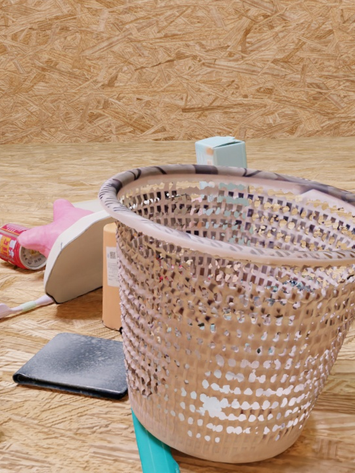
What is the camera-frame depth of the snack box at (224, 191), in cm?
87.0
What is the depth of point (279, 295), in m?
0.71
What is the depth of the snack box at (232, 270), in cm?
87.0
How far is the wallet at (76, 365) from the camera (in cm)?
62.6
